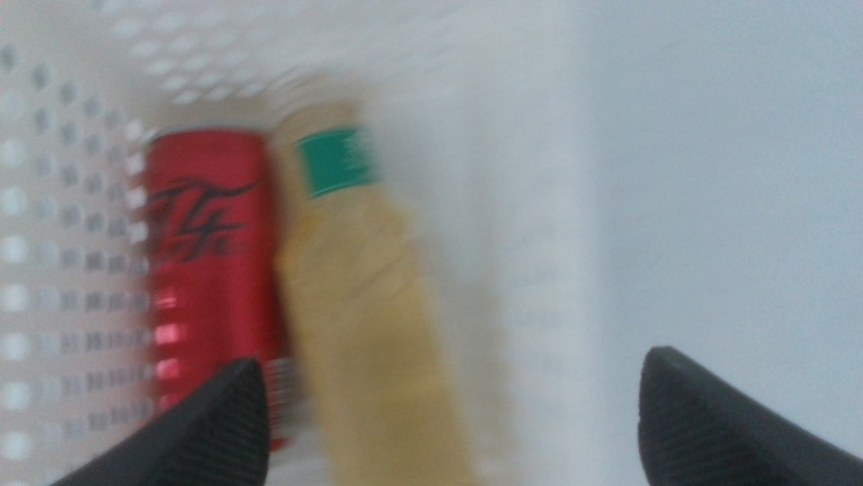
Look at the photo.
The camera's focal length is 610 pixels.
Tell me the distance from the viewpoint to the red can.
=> Along the camera's viewing axis, the red can is 10.1 inches out.
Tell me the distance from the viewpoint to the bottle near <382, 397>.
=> Along the camera's viewing axis, the bottle near <382, 397> is 9.2 inches out.
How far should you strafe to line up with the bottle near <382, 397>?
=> The lateral move that lines the hand up with the bottle near <382, 397> is 0.9 inches left.
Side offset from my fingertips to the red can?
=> The side offset from the fingertips to the red can works out to 3.8 inches left.
